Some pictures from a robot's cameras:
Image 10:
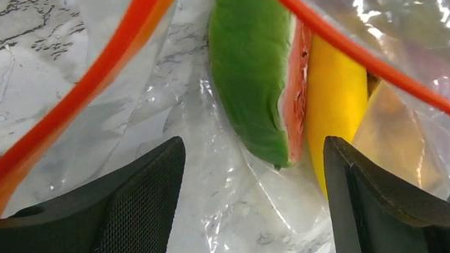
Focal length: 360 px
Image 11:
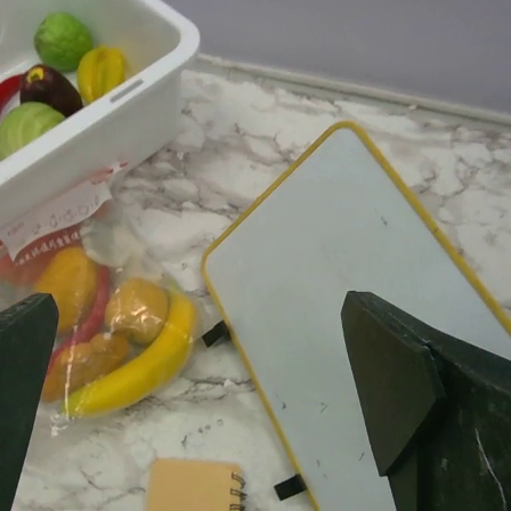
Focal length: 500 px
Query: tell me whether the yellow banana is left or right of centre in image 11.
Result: Left.
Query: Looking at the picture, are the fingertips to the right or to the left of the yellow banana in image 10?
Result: Left.
